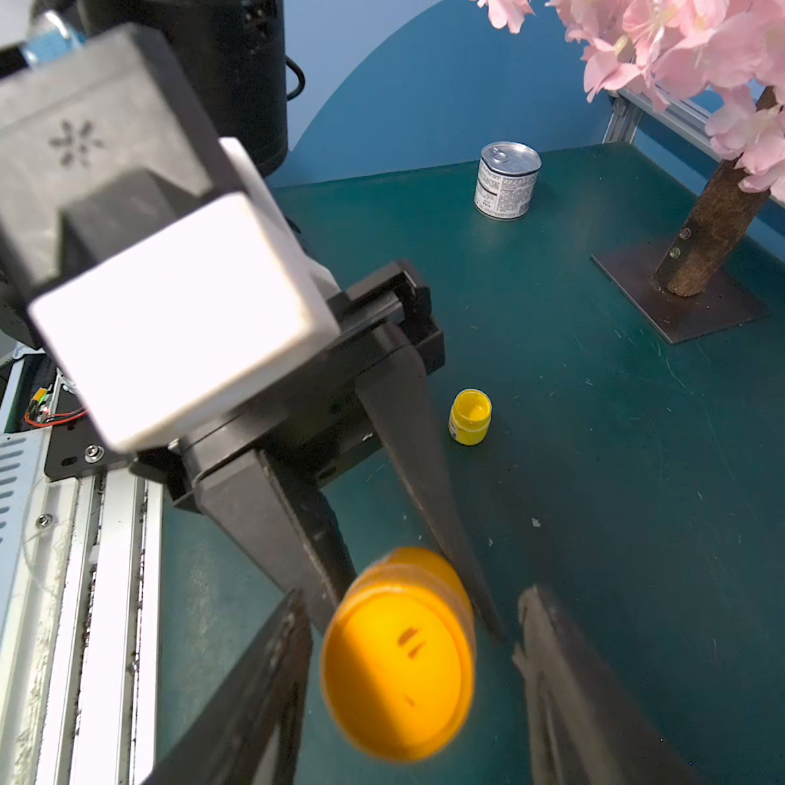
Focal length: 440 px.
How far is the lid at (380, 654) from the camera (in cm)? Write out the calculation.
Physical size ~ 3.1 cm
Opposite edges: (322, 653), (476, 656)
Size in pixels = sqrt((476 - 322)**2 + (656 - 653)**2) = 154 px
Depth = focal length * physical size / size in pixels = 440 * 3.1 / 154 = 8.9 cm
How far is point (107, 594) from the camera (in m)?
0.291
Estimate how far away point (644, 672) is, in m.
0.280
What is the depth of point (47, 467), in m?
0.336
